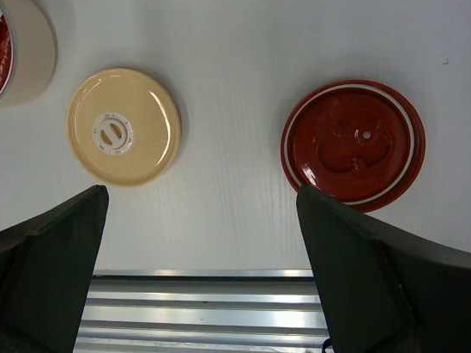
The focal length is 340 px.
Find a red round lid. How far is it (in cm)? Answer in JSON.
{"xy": [353, 138], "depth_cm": 29.1}
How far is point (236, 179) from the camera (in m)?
0.323
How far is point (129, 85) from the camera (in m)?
0.311
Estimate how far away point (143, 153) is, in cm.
32.5
